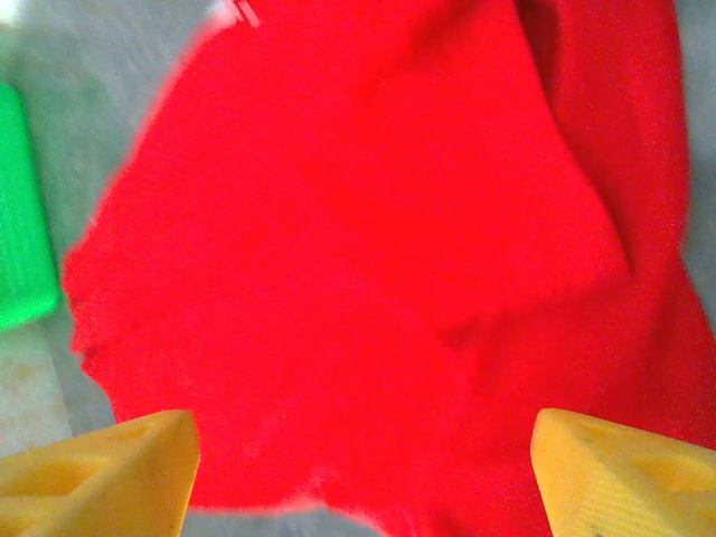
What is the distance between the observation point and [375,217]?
9.10 inches

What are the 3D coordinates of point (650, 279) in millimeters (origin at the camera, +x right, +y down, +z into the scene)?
(107, 5, 161)

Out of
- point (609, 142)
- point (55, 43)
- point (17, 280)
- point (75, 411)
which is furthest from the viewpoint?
point (75, 411)

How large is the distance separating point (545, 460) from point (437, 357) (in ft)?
0.434

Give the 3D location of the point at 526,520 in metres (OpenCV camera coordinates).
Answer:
(0.075, 0.117, 0.199)

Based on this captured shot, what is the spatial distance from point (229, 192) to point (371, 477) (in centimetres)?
20.4

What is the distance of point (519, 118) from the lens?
182mm

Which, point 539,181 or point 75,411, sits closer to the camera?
point 539,181

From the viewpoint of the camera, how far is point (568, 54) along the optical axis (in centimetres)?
16.4

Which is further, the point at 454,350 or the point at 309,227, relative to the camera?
the point at 309,227

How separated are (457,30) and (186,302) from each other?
0.289 meters

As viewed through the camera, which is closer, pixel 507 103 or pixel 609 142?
pixel 609 142

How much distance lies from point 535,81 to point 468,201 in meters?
0.056

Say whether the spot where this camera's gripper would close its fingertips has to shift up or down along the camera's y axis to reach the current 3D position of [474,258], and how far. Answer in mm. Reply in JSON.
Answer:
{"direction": "up", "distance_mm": 38}

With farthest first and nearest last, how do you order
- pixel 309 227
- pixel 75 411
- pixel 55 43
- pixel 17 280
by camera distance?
pixel 75 411
pixel 17 280
pixel 55 43
pixel 309 227

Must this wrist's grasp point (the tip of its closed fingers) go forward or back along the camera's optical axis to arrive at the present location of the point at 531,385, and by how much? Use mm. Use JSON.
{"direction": "forward", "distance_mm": 100}

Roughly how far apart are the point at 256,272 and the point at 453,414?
159mm

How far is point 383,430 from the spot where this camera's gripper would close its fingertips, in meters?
0.167

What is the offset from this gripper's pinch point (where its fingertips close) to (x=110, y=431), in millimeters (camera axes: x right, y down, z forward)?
(-47, -4, -13)

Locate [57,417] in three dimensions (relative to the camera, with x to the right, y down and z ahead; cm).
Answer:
(-50.5, 25.3, 71.7)

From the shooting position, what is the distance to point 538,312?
0.608 feet

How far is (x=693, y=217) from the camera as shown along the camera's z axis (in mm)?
158

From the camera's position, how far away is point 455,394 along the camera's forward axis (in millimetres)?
217

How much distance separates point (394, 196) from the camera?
0.734 ft

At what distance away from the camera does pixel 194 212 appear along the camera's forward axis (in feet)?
1.082

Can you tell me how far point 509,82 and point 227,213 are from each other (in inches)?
8.01

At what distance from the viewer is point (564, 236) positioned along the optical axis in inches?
6.90
